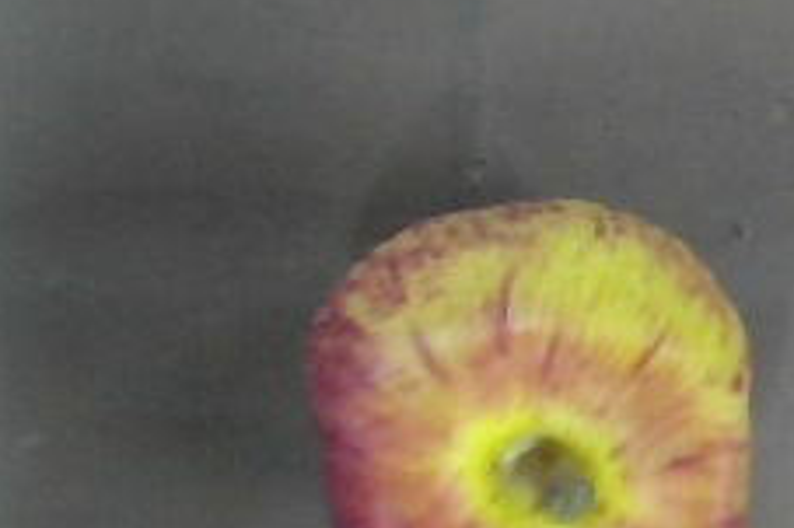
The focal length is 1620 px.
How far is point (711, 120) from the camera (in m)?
0.303
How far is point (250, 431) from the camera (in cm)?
31.9
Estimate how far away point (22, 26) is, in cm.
30.6
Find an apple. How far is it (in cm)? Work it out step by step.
Location: (526, 372)
Opposite edges: (323, 442), (746, 442)
Size in the image = 746 − 323 = 423 px
Physical size ≈ 6.8 cm
Distance = focal length × physical size ÷ size in the image = 1620 × 6.8 ÷ 423 = 26.0 cm
